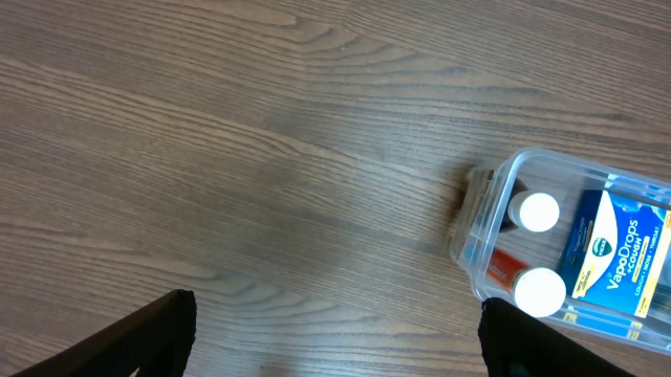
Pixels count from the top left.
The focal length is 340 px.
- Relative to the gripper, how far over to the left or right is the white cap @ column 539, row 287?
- 139 mm right
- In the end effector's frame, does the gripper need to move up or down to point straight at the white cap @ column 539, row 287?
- down
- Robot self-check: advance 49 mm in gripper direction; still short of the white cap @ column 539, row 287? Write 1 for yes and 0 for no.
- 1
